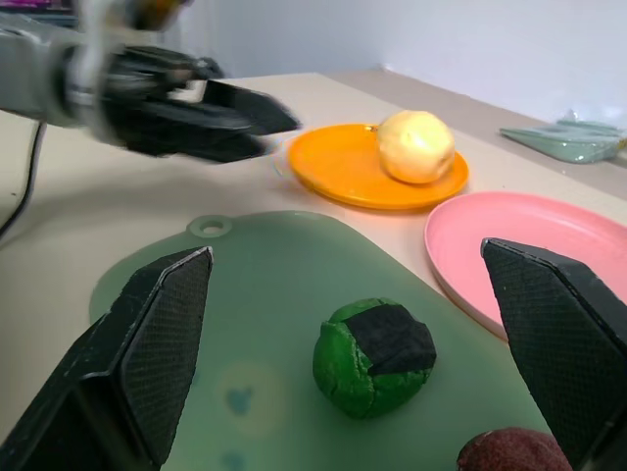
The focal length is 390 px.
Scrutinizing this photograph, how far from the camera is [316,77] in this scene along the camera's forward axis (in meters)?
0.80

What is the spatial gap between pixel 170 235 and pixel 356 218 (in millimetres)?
162

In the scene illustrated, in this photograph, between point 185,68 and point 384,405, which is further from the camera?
point 185,68

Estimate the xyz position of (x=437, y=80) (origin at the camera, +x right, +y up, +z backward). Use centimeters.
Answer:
(26.4, 31.6, -79.4)

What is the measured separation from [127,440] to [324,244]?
262mm

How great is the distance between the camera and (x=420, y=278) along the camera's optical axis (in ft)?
0.96

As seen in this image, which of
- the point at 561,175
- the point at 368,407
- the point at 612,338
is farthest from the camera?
the point at 561,175

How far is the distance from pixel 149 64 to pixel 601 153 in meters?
0.57

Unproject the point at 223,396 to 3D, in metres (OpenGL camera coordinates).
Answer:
(-0.045, -0.086, -0.204)

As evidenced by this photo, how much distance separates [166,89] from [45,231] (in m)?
0.18

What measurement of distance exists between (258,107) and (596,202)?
0.38 meters

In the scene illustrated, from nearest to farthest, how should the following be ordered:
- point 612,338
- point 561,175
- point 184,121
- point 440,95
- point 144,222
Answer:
point 612,338 → point 184,121 → point 144,222 → point 561,175 → point 440,95

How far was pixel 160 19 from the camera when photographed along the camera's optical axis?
233 millimetres

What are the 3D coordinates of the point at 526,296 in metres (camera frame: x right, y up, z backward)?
(0.046, -0.013, -0.081)

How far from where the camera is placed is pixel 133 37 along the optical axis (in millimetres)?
229

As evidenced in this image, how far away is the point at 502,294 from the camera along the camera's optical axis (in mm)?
92

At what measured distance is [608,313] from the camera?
6.2 centimetres

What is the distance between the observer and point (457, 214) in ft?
1.15

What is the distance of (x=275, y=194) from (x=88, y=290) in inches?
7.32

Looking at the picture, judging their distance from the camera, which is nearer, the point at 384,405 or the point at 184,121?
the point at 384,405

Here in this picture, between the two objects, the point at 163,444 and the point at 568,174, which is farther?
the point at 568,174

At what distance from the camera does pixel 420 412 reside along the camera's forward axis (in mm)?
203

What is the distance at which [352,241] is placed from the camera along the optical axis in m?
0.32
